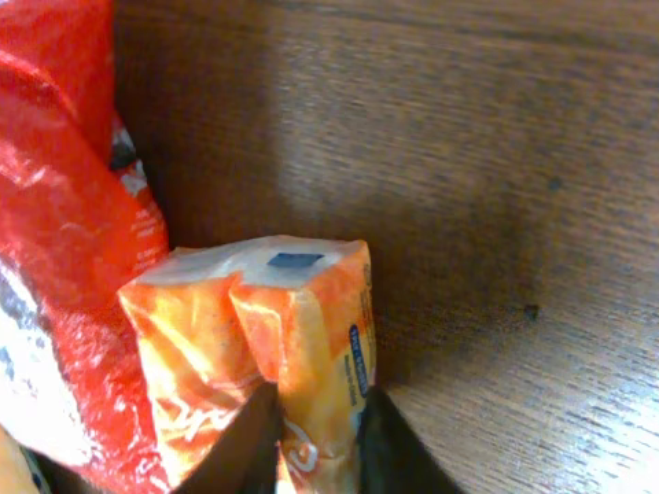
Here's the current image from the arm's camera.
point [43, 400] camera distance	11.1 cm.
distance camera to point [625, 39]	6.5 cm.
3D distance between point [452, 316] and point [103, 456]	9.3 cm.
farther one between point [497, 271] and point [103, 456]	Point [103, 456].
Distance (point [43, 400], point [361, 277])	8.9 cm.
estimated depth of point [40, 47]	8.6 cm.
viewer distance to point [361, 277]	8.6 cm.
